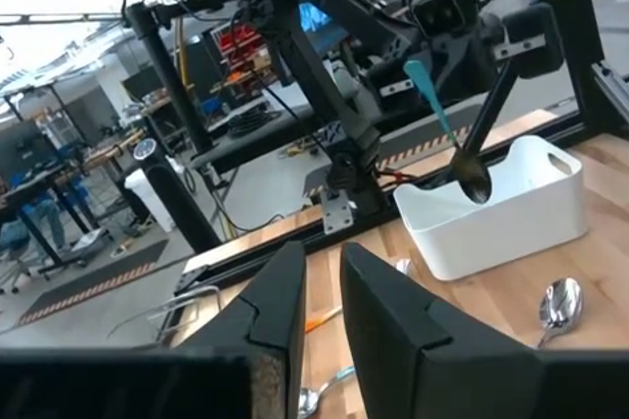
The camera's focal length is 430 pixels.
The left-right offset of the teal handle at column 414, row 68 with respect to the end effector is 111 mm to the right.
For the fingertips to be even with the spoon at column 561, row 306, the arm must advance 229 mm.
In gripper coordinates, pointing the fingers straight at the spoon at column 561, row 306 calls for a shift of 241 mm to the right and 181 mm down.
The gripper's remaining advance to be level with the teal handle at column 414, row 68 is 318 mm.
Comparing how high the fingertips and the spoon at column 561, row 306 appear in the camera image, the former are higher.
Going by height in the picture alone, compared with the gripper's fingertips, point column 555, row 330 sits lower.
